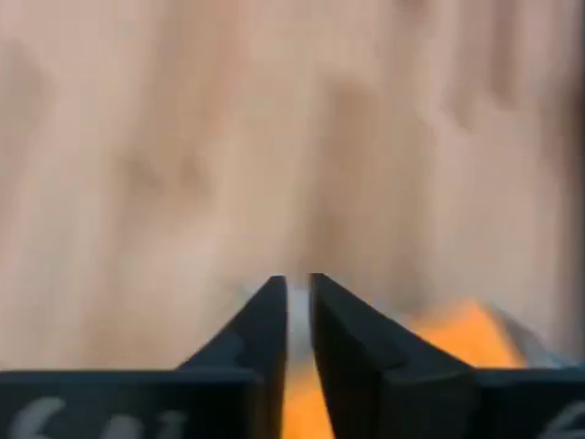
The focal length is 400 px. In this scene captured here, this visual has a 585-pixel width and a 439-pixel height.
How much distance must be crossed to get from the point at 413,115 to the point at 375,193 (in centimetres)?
8.1

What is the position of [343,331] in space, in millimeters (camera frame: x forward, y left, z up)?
(74, -9, -21)

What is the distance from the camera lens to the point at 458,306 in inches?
13.32

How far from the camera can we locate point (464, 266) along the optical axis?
345 mm

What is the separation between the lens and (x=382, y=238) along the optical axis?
341 mm

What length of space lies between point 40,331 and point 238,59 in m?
0.285

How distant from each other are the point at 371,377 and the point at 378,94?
1.106 ft

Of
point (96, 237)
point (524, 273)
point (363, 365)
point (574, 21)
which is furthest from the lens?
point (574, 21)

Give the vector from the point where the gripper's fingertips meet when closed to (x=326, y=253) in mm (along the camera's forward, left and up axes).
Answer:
(224, -27, -8)

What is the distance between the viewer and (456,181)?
357mm

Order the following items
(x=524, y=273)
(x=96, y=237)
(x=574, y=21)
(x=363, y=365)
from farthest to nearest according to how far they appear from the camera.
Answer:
(x=574, y=21) → (x=524, y=273) → (x=96, y=237) → (x=363, y=365)

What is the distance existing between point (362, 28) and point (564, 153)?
21.4cm

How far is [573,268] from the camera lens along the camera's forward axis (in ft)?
1.165

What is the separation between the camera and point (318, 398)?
8.75 inches

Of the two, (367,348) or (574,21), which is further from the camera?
(574,21)

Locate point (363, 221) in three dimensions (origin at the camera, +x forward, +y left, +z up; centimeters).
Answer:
(34.2, -6.0, -0.2)

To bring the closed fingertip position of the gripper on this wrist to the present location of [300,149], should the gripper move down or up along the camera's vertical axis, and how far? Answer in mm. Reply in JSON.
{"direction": "up", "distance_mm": 81}

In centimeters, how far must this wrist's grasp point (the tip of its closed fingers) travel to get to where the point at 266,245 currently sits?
22.0

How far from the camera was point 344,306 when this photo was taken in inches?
3.32

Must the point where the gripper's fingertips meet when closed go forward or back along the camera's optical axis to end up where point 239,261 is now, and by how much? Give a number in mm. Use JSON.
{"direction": "forward", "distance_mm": 214}

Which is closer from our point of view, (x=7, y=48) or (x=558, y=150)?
(x=7, y=48)

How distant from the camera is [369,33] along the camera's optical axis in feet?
1.223

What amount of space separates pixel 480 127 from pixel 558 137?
0.235 feet

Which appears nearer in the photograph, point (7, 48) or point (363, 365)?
point (363, 365)

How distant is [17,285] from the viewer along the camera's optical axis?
30.0 centimetres

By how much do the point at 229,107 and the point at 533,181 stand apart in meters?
0.275

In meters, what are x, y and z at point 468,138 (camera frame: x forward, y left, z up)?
(0.365, -0.156, 0.072)
